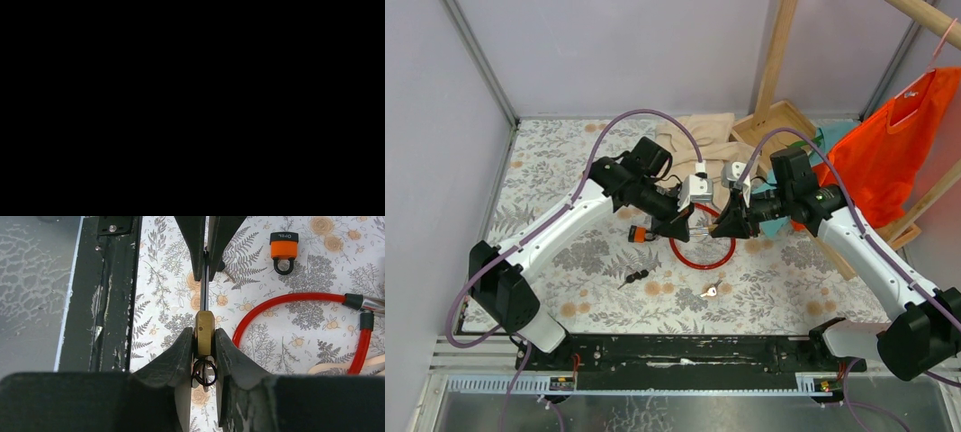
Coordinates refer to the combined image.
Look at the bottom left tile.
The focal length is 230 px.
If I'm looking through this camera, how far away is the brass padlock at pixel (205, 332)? 129 millimetres
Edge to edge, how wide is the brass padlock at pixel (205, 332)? 10 millimetres
